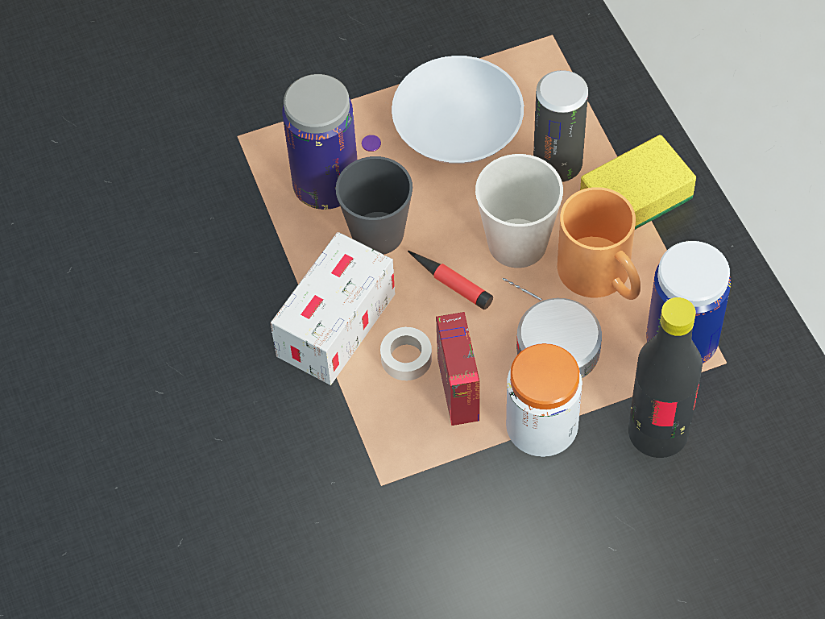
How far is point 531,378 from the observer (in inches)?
73.57

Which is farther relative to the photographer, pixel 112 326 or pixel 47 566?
pixel 112 326

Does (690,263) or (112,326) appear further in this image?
(112,326)

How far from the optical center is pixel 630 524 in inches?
75.25

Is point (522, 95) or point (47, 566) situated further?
point (522, 95)

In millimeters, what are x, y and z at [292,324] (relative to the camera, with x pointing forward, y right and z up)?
(1955, -119, -15)

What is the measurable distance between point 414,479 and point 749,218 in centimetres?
110.1

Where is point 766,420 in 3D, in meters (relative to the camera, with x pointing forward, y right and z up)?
(1.965, 0.351, -0.110)

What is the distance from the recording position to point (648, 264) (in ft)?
6.76

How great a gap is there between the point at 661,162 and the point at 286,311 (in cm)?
43.2

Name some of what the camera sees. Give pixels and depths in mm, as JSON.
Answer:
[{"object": "bowl", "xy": [458, 110], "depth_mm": 2164}, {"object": "coin", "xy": [371, 143], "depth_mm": 2148}]

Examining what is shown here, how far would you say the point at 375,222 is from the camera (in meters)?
2.00

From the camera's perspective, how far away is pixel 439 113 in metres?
2.16

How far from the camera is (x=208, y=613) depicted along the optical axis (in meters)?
1.88

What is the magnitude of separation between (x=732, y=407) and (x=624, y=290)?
161 millimetres

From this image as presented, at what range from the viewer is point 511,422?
1.92 m

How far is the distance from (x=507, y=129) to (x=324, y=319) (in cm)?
32.8

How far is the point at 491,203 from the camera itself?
80.75 inches
